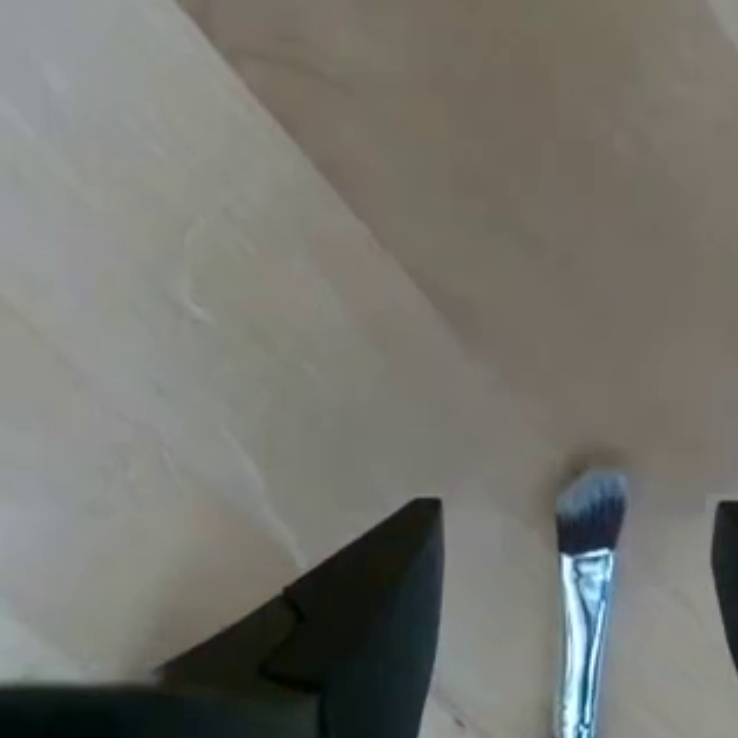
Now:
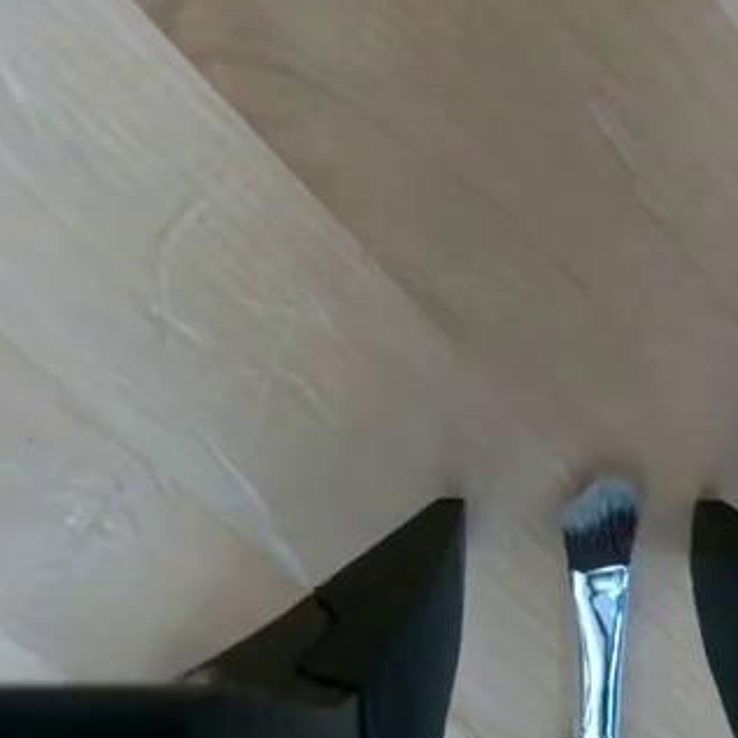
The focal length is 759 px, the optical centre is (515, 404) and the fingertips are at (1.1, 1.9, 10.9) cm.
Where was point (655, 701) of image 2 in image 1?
[628, 677]
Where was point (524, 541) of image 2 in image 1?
[514, 523]
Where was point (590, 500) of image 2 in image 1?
[583, 487]
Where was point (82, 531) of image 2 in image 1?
[81, 506]
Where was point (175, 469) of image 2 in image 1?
[181, 447]
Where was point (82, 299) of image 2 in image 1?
[106, 284]
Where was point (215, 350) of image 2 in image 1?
[228, 333]
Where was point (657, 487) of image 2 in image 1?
[642, 478]
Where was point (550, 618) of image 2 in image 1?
[534, 599]
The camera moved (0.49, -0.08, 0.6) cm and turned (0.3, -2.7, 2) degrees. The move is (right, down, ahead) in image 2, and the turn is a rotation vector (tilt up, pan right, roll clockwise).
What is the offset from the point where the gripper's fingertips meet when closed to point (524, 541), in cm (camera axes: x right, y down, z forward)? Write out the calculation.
In image 1: (514, 523)
Lens distortion: small
With the camera's turn undone = (514, 523) rotated by (-0.3, 2.7, -2) degrees = (554, 527)
Parallax in x = 554 − 524 = 30 px
Pixels from centre = 554 − 515 = 39 px
Depth = (focal length × move right − pixels from centre × move ahead) / parallax = (759 × 0.49 − 39 × 0.6) / 30 = (371.91 − 23.4) / 30 = 348.51 / 30 = 11.6 cm
Right of the camera = (x − centre x) × depth / focal length = (524 − 515) × 11.6 / 759 = 0.1 cm
Down from the camera = (y − centre y) × depth / focal length = (541 − 404) × 11.6 / 759 = 2.1 cm
Offset = (right, down, depth) − fingertips = (0.1, 2.1, 11.6) − (1.1, 1.9, 10.9) = (-1.0, 0.2, 0.7) cm
Between the fingers? maybe
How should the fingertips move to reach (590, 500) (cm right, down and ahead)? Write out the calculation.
In image 1: (583, 487)
Lens distortion: small
With the camera's turn undone = (583, 487) rotated by (-0.3, 2.7, -2) degrees = (622, 488)
Parallax in x = 622 − 590 = 32 px
Pixels from centre = 622 − 515 = 107 px
Depth = (focal length × move right − pixels from centre × move ahead) / parallax = (759 × 0.49 − 107 × 0.6) / 32 = (371.91 − 64.2) / 32 = 307.71 / 32 = 9.6 cm
Right of the camera = (x − centre x) × depth / focal length = (590 − 515) × 9.6 / 759 = 0.9 cm
Down from the camera = (y − centre y) × depth / focal length = (500 − 404) × 9.6 / 759 = 1.2 cm
Offset = (right, down, depth) − fingertips = (0.9, 1.2, 9.6) − (1.1, 1.9, 10.9) = (-0.2, -0.7, -1.3) cm
Between the fingers? maybe
